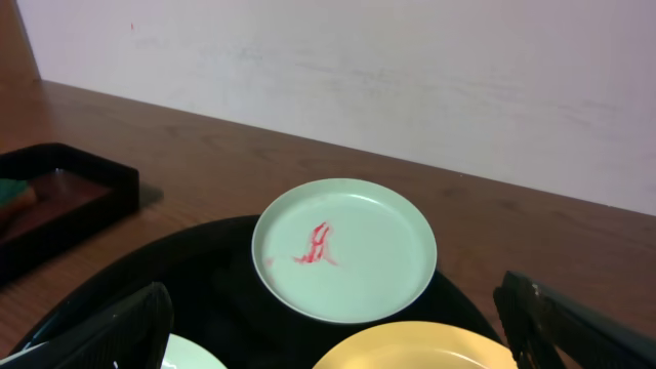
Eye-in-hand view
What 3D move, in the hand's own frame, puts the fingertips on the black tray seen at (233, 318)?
left: 79 mm, down: 152 mm, forward: 138 mm

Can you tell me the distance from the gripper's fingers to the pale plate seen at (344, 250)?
258 mm

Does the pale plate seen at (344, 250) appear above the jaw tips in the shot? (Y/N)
Y

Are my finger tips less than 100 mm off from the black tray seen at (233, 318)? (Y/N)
N

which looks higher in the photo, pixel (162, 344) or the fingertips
the fingertips

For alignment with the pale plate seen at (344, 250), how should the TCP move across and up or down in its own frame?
right: 19 mm, down: 138 mm

